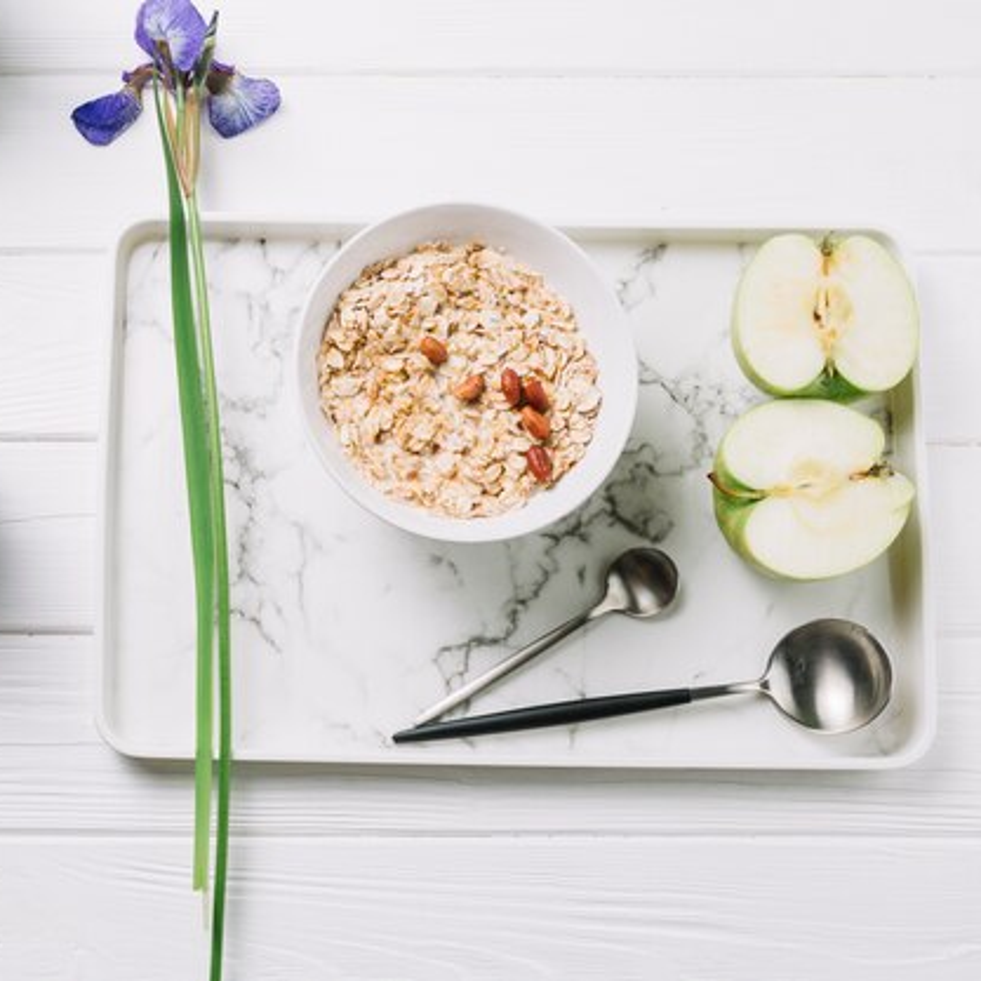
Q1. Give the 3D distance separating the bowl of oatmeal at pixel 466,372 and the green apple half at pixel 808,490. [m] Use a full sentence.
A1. The green apple half at pixel 808,490 lies at a distance from the bowl of oatmeal at pixel 466,372 of about 0.138 m.

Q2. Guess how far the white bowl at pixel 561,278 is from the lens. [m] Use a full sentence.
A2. In this image, the depth of the white bowl at pixel 561,278 is roughly 0.728 m.

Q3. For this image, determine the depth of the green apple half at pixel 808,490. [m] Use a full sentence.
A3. The image puts the green apple half at pixel 808,490 at a depth of 0.720 m.

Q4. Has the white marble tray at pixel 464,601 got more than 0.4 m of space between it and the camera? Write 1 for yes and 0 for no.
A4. 1

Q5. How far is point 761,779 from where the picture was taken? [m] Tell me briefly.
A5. Point 761,779 appears at a camera distance of 0.757 m.

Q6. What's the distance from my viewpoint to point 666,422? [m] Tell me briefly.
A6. The depth of point 666,422 is 0.762 m.

